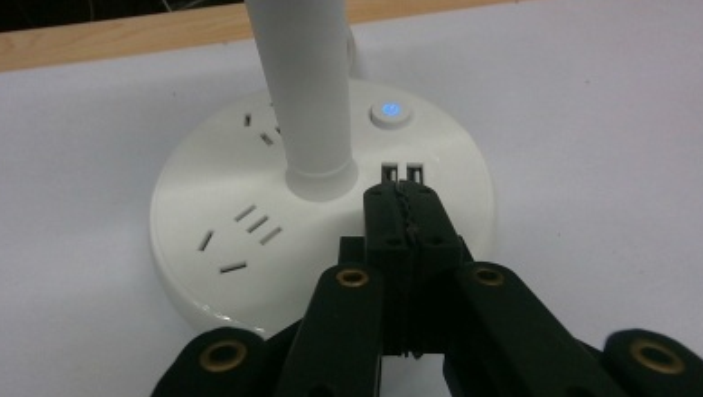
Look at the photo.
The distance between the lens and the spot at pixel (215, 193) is 13.1 centimeters.
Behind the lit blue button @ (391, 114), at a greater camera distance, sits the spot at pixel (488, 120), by 4.6 centimeters.
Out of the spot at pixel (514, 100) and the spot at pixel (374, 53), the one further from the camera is the spot at pixel (374, 53).
